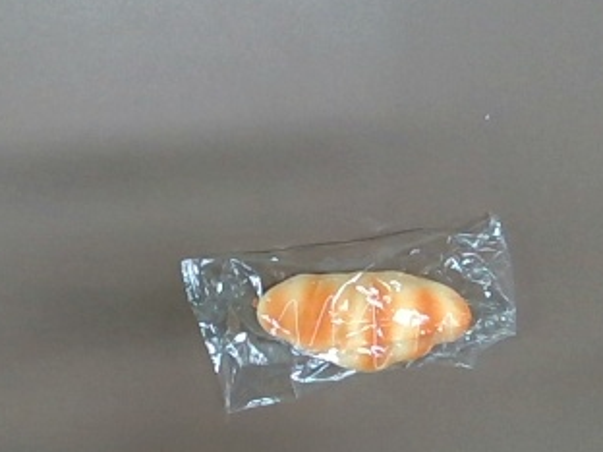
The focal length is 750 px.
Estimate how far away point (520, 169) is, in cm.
46.4
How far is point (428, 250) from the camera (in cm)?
46.6
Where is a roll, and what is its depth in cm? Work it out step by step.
Pixel: (358, 317)
Endpoints: (259, 321), (470, 321)
Size in pixels = 470 - 259 = 211 px
True size ≈ 13.0 cm
Depth = focal length · true size / size in pixels = 750 · 13.0 / 211 = 46.2 cm
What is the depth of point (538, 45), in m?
0.445
